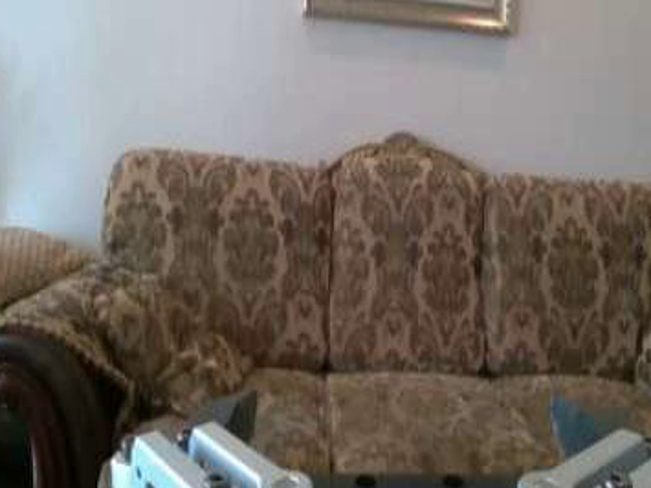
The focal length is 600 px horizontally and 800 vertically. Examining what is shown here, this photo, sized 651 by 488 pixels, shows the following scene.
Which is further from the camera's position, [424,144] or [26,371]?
[424,144]

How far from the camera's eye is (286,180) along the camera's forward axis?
2.014 metres

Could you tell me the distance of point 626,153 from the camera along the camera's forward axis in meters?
2.307

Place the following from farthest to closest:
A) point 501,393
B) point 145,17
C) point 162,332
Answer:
1. point 145,17
2. point 501,393
3. point 162,332

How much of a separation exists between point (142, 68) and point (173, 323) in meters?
0.898

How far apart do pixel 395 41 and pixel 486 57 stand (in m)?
0.365

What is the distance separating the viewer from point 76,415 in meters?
1.422

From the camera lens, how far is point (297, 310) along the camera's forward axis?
197.9 centimetres

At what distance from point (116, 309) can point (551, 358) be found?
137.6cm

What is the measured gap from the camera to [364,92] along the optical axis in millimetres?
2266

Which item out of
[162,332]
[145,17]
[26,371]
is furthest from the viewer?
[145,17]

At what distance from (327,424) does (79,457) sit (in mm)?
608

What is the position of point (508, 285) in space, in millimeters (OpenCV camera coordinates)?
(633, 103, 2004)

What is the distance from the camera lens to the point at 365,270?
6.584ft

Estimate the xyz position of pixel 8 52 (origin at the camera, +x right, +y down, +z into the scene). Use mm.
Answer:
(-1143, -525, 2212)

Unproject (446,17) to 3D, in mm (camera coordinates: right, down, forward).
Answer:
(470, -656, 2231)

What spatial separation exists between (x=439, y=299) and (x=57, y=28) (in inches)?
61.32

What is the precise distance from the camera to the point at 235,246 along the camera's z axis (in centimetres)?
197.3

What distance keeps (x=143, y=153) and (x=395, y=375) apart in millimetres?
994

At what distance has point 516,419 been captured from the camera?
64.60 inches

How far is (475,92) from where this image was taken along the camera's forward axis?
227.7 centimetres

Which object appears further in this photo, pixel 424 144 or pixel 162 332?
pixel 424 144
